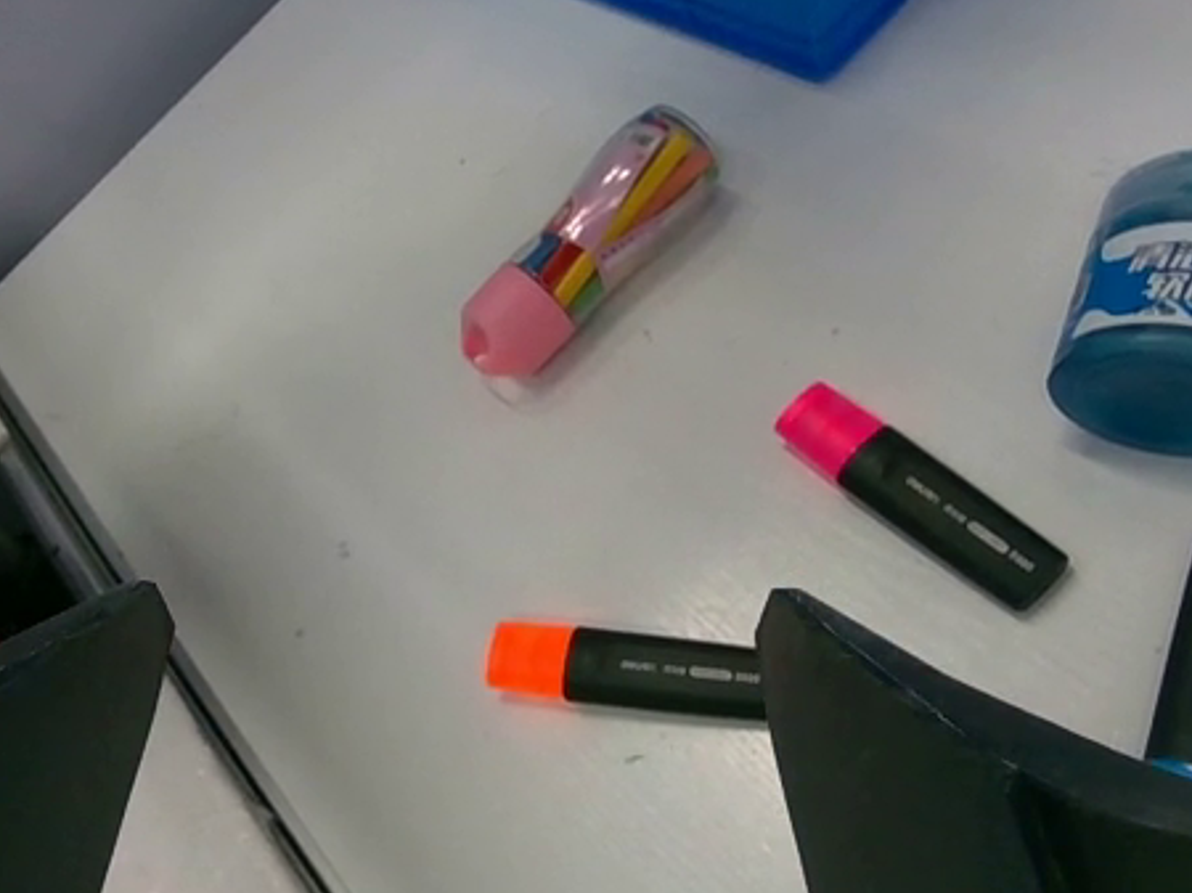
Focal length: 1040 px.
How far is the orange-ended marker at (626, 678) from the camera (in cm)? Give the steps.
Actual size ≈ 2.4 cm
Edge pixels: (624, 706), (631, 635)
Size in pixels = √((631 - 624)² + (706 - 635)²) = 71 px
Depth = focal length · actual size / size in pixels = 1040 · 2.4 / 71 = 35.2 cm
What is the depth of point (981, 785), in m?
0.08
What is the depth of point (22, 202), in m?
0.72
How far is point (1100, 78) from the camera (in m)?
0.40
